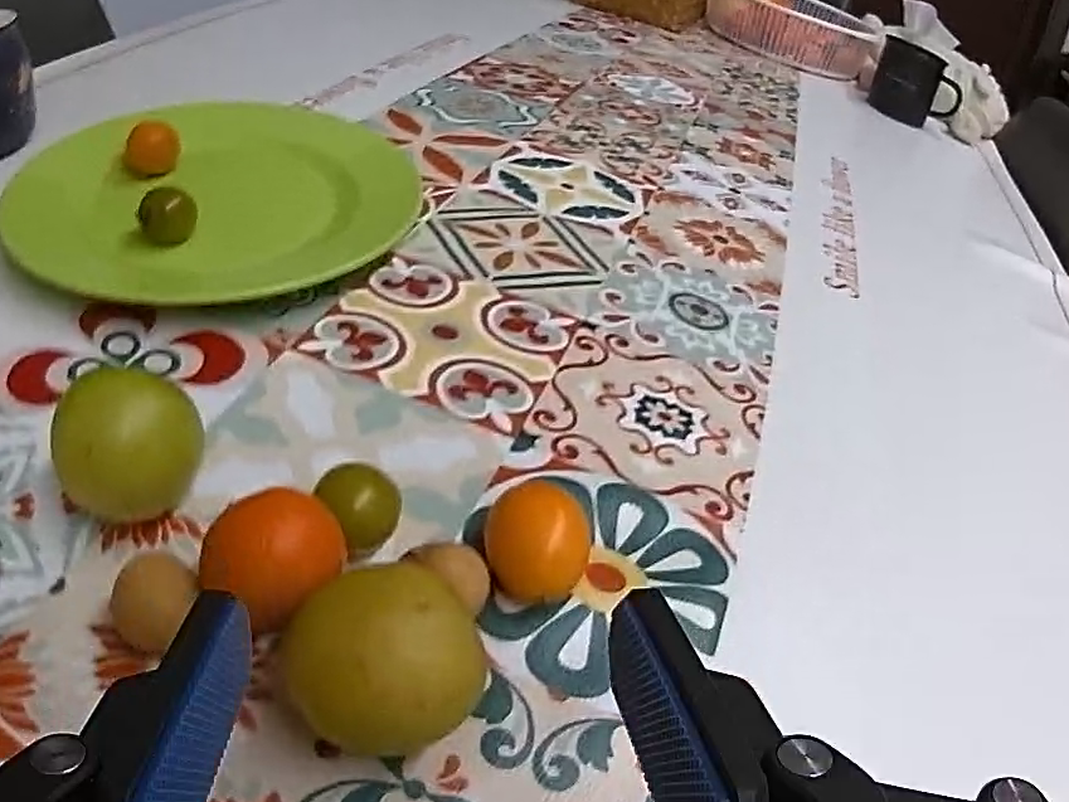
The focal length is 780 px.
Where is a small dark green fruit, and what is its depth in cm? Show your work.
Position in the image: (359, 502)
Endpoints: (341, 464), (385, 542)
Size in pixels = sqrt((385 - 341)^2 + (542 - 464)^2) = 90 px
Actual size ≈ 2.7 cm
Distance from the camera = focal length * actual size / size in pixels = 780 * 2.7 / 90 = 23.4 cm
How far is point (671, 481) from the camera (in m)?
0.28
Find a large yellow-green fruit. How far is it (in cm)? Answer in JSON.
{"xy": [384, 660], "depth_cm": 17.0}
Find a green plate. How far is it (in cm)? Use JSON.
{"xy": [294, 248], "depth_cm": 35.8}
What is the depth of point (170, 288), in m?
0.30
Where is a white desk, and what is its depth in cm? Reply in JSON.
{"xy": [961, 437], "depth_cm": 32.6}
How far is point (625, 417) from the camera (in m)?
0.31
